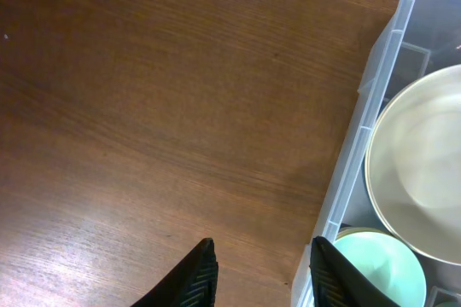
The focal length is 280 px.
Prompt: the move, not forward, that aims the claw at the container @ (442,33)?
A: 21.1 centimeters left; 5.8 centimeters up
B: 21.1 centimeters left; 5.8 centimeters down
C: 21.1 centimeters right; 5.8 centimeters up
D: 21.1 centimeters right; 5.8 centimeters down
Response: C

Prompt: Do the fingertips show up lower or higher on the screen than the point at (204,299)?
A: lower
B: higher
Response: B

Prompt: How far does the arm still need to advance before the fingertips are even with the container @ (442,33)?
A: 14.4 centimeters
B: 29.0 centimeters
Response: B

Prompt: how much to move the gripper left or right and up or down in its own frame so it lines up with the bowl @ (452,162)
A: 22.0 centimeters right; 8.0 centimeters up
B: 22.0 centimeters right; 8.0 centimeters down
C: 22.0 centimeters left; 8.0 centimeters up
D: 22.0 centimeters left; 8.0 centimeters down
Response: B

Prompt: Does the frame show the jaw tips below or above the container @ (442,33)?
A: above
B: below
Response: B

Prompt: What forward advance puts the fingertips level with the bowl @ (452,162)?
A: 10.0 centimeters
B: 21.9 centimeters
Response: B

